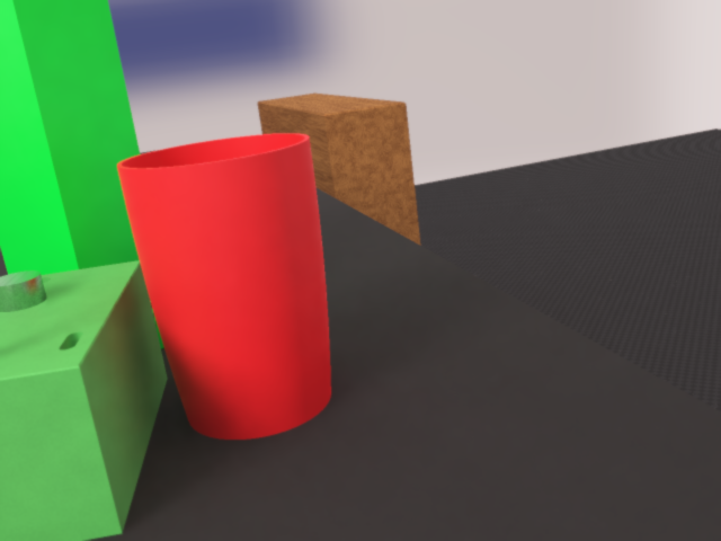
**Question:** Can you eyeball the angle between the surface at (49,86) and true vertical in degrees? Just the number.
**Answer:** 0

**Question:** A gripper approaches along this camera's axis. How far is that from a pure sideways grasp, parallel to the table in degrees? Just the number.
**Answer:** 17

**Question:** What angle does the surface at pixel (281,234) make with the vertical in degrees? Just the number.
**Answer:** 1

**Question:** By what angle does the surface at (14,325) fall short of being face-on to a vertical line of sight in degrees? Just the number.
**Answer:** 0

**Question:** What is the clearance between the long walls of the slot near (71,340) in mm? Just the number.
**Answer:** 5

